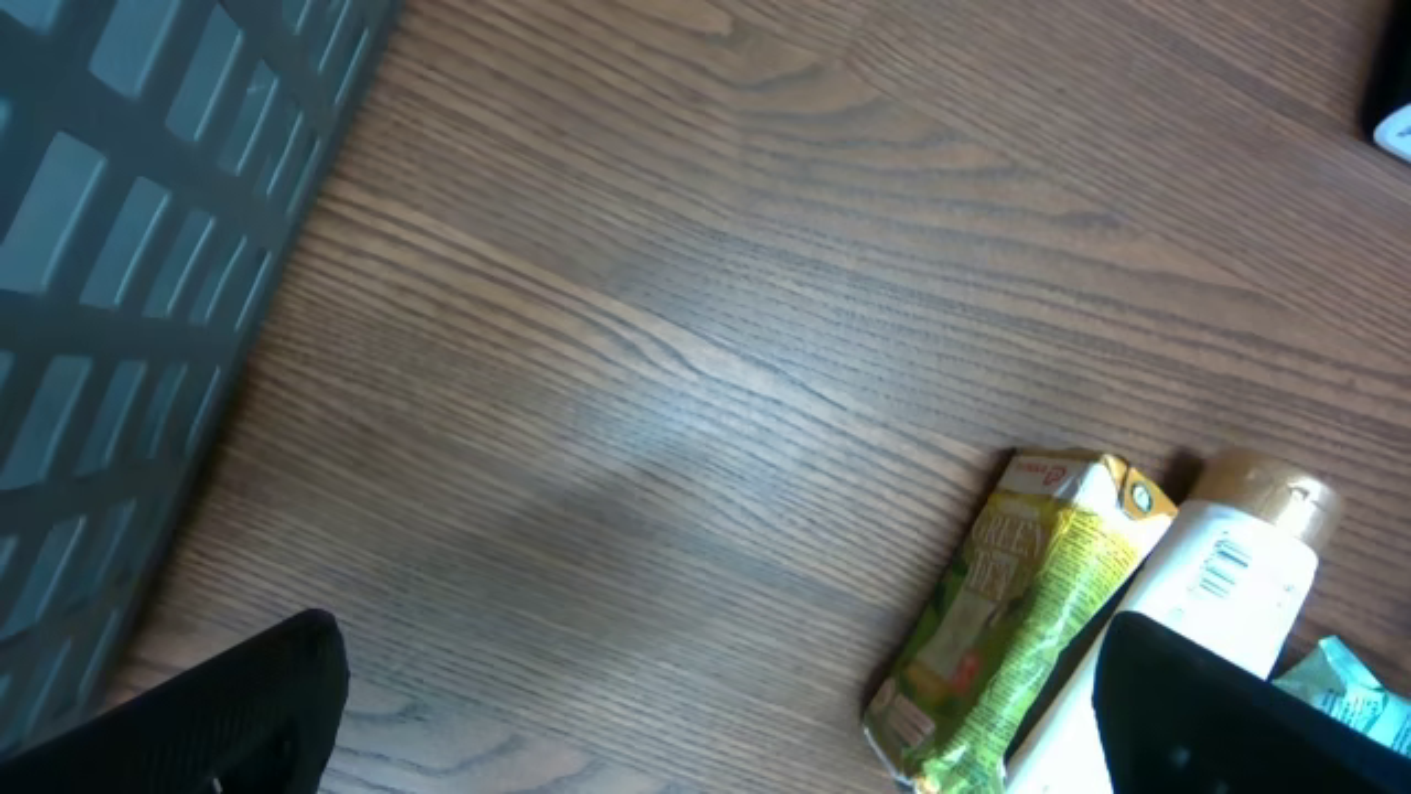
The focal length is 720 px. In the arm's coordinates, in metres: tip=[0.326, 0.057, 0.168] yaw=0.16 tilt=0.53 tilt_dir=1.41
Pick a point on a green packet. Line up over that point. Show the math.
Green packet: at (1074, 517)
Going straight down, the gripper lands at: (619, 508)
Offset right in the image ~ 0.150 m
Offset up in the image ~ 0.002 m
Image right, in the arm's axes = (cos(yaw), sin(yaw)) = (cos(0.16), sin(0.16)) = (0.987, 0.159)
Image up, in the arm's axes = (-sin(yaw), cos(yaw)) = (-0.159, 0.987)
Move = offset right * image right + offset up * image up = 0.150 * (0.987, 0.159) + 0.002 * (-0.159, 0.987) = (0.148, 0.026) m
New position = tip + move = (0.326, 0.057) + (0.148, 0.026) = (0.474, 0.083) m
Distance to move = sqrt(0.148**2 + 0.026**2) = 0.150 m
Already lined up (within 0.02 m)? 0.150 >= 0.02, so no
